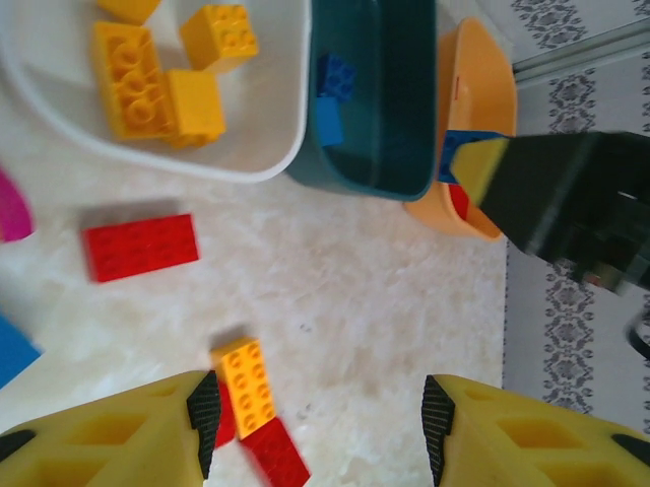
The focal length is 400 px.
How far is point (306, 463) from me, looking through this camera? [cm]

34.7 cm

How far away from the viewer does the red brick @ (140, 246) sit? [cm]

23.6 cm

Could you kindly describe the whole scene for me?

Toy bricks in red, yellow and blue are spread over a pale, mottled surface, and some sit inside white, teal and orange containers. Two yellow and black gripper fingers reach in at the bottom, and another dark gripper-like part with a yellow tip is at the right. Behind the surface on the right is a light wall with a dark ornate pattern.

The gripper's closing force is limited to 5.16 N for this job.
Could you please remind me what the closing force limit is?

5.16 N

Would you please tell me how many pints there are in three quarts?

There are six pints in three quarts.

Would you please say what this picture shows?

It shows colorful toy bricks and several containers on a pale, mottled surface, with yellow and black gripper fingers at the bottom.

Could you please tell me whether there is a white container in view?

Yes, there is.

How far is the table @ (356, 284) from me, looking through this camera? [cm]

39.9 cm

